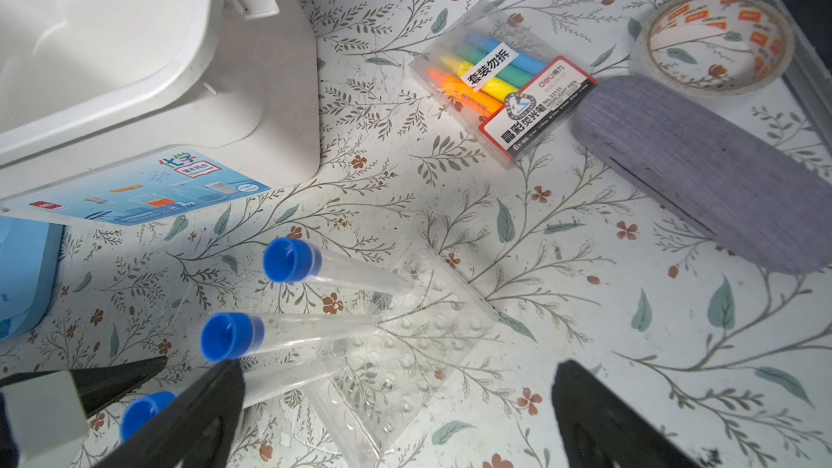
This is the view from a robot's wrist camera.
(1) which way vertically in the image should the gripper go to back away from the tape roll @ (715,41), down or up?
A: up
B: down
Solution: B
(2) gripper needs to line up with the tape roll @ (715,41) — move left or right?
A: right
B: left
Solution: A
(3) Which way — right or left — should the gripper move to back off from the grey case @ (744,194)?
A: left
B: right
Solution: A
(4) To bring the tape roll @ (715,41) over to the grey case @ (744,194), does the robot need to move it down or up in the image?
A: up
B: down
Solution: B
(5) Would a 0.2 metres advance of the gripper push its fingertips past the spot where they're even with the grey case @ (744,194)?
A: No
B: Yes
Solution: B
